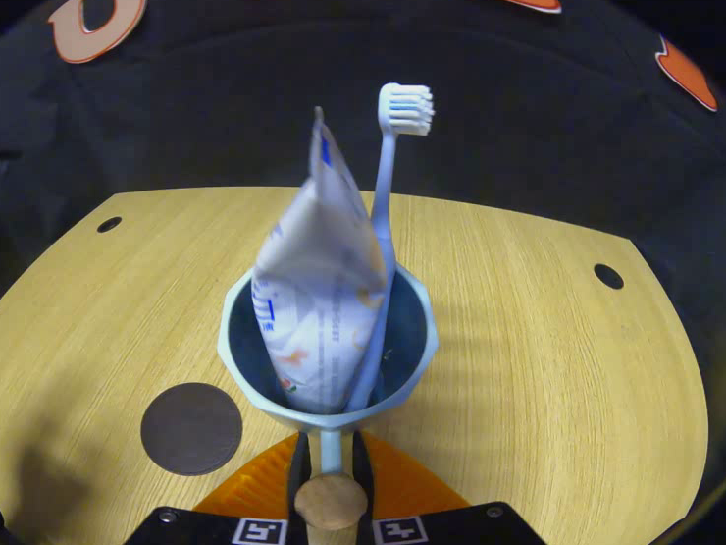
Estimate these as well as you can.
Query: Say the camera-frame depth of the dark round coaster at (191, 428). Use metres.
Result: 0.170m
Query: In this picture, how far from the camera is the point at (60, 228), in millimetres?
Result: 441mm
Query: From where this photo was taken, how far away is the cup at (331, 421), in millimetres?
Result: 87mm
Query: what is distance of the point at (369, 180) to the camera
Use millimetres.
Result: 439mm
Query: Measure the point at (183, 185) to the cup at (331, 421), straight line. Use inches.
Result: 21.5in
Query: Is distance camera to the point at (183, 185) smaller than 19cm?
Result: No
